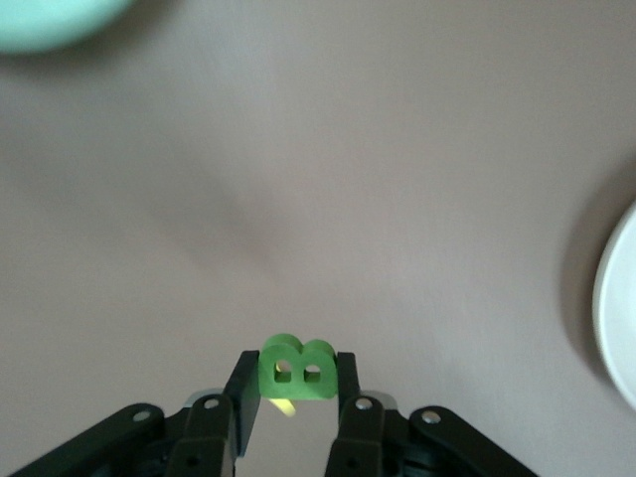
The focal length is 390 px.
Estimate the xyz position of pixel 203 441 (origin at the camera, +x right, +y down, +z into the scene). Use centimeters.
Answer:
(-2.9, 4.8, 9.2)

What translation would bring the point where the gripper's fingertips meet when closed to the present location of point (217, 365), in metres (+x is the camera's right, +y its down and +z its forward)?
(-0.061, 0.021, 0.097)

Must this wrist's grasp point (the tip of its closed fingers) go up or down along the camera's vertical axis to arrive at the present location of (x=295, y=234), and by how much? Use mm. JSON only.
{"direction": "up", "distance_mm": 68}

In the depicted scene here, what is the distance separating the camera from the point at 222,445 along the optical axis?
91 mm

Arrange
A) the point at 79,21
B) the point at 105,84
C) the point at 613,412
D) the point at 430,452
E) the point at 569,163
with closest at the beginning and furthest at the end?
the point at 430,452, the point at 79,21, the point at 105,84, the point at 569,163, the point at 613,412

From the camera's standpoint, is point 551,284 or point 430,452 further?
point 551,284

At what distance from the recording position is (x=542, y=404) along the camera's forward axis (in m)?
0.277

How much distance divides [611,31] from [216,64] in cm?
24.8

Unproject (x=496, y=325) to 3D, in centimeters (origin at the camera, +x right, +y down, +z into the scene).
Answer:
(12.2, 5.7, 26.6)

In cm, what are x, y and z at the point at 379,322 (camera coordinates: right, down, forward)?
(3.9, 5.4, 26.2)

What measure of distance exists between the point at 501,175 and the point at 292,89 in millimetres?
145

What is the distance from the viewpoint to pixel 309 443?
0.273m

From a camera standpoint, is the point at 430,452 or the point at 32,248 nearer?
the point at 430,452

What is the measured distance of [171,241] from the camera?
9.77 inches

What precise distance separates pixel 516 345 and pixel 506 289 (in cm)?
4.2

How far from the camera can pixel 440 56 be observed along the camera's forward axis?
239 mm

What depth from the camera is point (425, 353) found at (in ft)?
0.876

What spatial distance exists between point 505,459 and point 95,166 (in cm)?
25.7

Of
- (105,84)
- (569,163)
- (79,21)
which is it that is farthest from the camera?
(569,163)

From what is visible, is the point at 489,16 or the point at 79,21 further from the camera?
the point at 489,16

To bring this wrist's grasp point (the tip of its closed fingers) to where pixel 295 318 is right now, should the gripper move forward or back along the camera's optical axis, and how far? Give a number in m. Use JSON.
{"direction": "forward", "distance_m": 0.095}

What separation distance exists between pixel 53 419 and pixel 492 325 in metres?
0.309

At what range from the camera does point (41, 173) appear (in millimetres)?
238

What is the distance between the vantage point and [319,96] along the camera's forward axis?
0.239 meters

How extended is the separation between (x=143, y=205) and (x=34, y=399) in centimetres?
15.5

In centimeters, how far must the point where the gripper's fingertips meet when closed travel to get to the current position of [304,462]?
14.7

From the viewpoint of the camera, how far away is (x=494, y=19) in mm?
237
